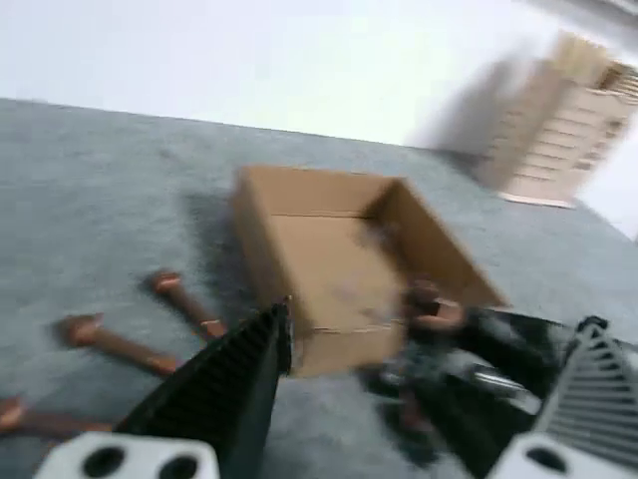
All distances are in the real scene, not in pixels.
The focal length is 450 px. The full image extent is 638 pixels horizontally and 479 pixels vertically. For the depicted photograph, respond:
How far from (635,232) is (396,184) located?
84.5 centimetres

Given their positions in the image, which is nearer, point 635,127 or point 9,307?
point 9,307

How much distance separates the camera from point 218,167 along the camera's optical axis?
43.5 cm

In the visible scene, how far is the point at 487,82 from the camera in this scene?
0.63 metres

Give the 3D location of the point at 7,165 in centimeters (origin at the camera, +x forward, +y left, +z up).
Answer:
(34.1, 23.6, 5.5)

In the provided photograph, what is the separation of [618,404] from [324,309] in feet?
0.80

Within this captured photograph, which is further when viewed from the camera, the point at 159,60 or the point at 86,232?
the point at 159,60

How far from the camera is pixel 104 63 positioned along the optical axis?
42.5 centimetres

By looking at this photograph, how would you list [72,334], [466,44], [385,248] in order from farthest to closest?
[466,44] > [385,248] > [72,334]

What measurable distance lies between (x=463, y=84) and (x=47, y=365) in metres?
0.58

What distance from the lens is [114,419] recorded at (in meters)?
0.22

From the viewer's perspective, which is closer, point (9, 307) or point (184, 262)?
point (9, 307)

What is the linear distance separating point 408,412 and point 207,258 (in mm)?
172

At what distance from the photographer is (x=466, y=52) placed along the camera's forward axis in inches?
23.01

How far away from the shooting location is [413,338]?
15.3 cm

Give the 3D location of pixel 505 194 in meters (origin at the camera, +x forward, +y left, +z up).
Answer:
(0.618, -0.255, 0.061)

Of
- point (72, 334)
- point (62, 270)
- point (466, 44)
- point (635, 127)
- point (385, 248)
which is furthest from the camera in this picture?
point (635, 127)

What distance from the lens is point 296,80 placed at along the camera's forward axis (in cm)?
51.6

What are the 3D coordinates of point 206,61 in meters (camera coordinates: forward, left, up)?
(0.461, 0.116, 0.181)

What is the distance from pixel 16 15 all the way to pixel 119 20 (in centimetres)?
8.1

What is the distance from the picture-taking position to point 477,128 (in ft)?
2.25

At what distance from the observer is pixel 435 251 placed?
0.38 meters

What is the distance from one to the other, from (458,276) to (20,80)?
16.57 inches
